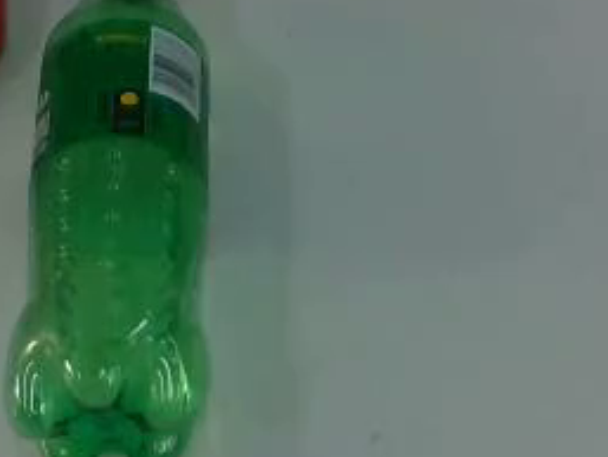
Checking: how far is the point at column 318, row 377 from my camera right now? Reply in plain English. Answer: The depth is 48.0 cm.
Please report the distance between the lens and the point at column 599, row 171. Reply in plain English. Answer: The camera is 54.8 cm from the point at column 599, row 171.
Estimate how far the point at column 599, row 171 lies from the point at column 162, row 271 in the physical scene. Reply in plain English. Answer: About 18.8 cm, straight-line.
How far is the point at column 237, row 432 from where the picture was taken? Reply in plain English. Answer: 46.4 cm, roughly.
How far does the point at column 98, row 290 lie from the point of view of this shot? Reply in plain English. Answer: It's roughly 43.5 cm from the lens.
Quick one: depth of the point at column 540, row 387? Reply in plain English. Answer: Roughly 48.1 cm.
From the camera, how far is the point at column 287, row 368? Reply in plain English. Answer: It's about 48.2 cm away.
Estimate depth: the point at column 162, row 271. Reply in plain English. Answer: About 44.5 cm.
